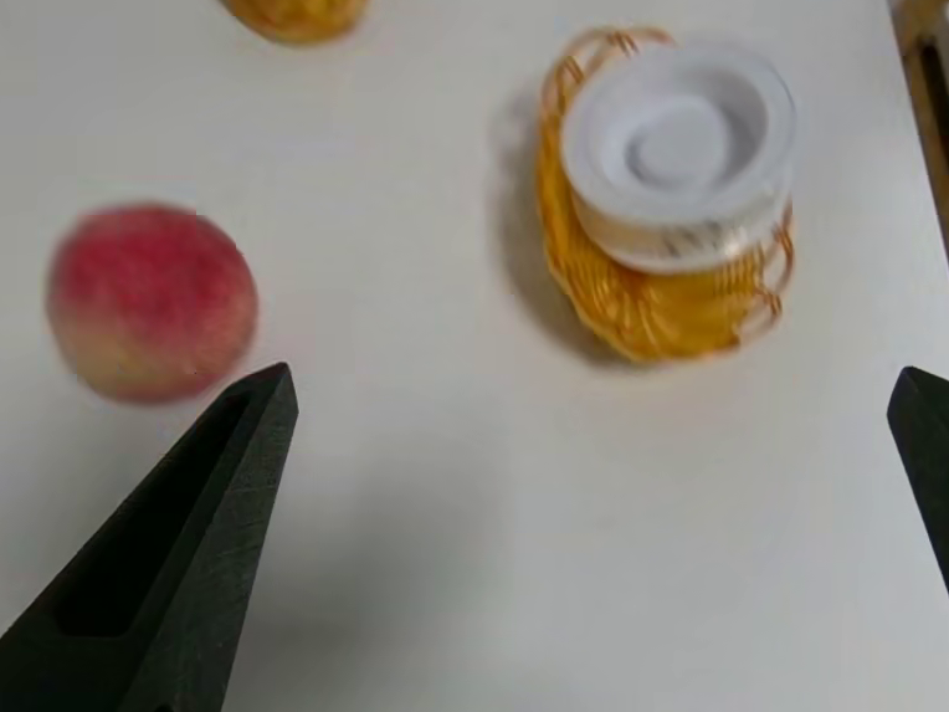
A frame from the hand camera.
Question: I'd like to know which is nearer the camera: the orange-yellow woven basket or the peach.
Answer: the peach

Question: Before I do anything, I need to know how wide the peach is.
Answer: 7.3 cm

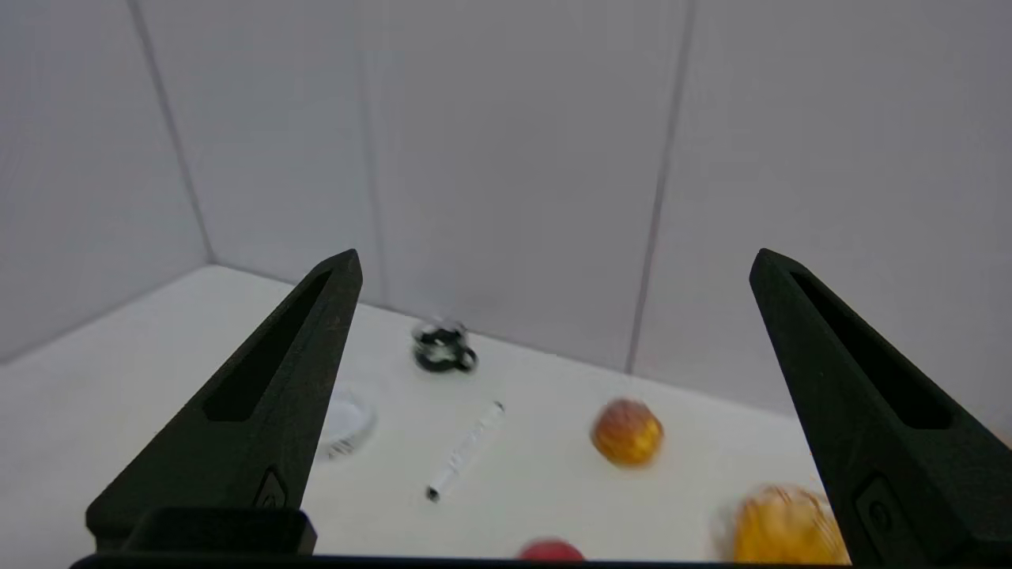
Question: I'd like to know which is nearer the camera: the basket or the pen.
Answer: the basket

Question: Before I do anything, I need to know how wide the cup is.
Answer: 7.8 cm

